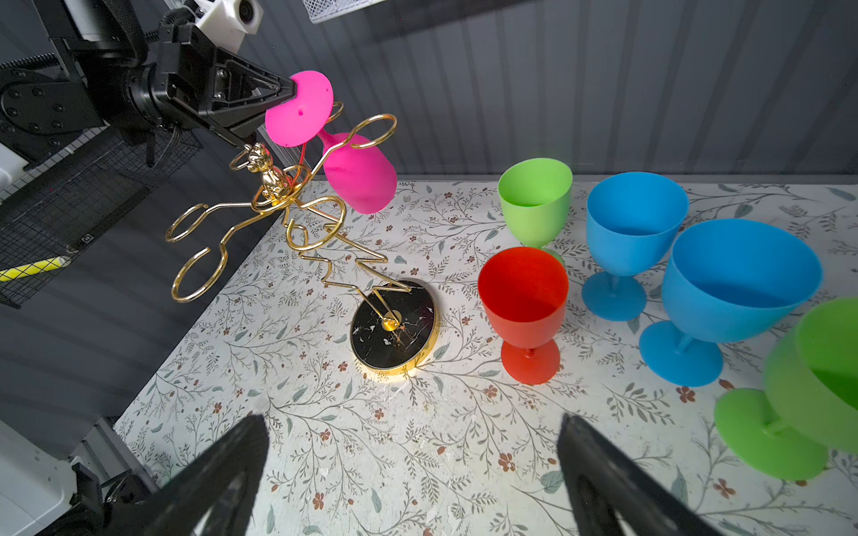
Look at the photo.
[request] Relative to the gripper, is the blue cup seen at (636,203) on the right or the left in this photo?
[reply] Right
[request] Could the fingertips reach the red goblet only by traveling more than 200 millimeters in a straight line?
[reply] Yes
